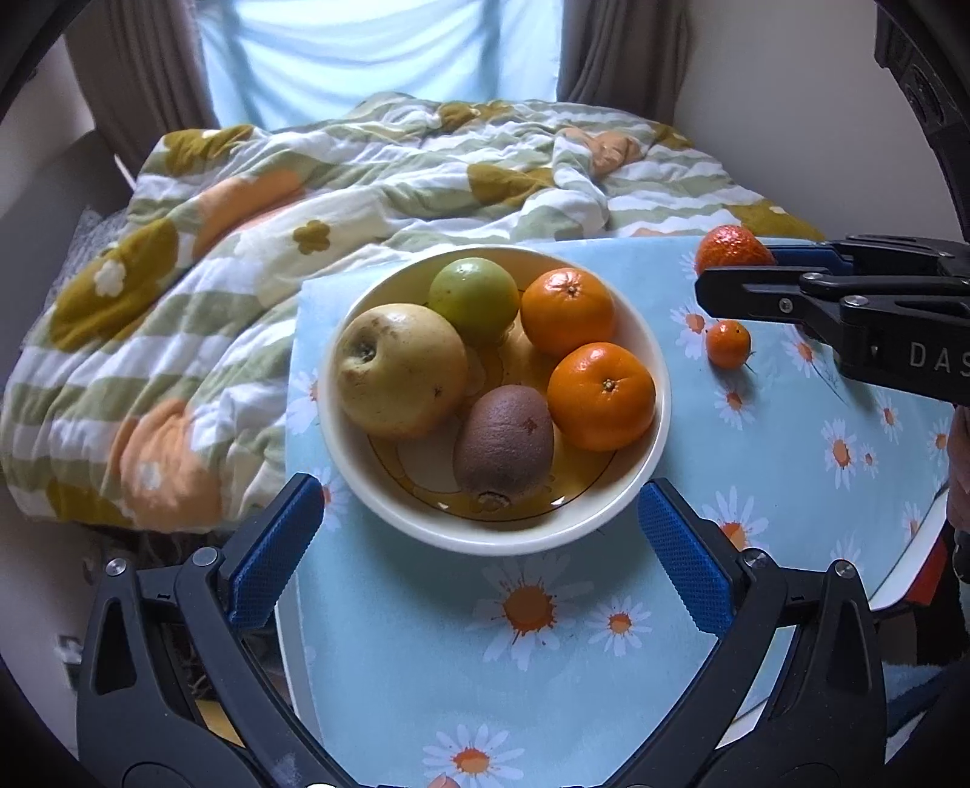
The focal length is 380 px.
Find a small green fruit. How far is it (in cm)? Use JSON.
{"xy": [473, 291], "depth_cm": 20.8}
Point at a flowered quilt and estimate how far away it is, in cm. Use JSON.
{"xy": [187, 310], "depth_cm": 46.3}
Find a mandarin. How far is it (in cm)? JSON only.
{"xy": [601, 395], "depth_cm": 17.4}
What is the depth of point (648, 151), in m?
0.810
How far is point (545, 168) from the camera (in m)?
0.706
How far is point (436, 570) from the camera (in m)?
0.175
